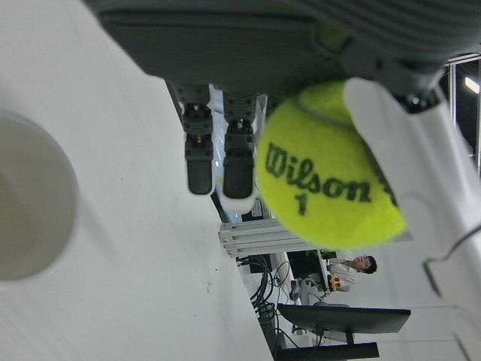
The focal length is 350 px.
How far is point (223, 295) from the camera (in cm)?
65.9
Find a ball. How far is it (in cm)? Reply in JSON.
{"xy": [321, 186], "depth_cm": 9.8}
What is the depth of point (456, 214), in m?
0.074
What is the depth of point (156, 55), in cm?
9.0
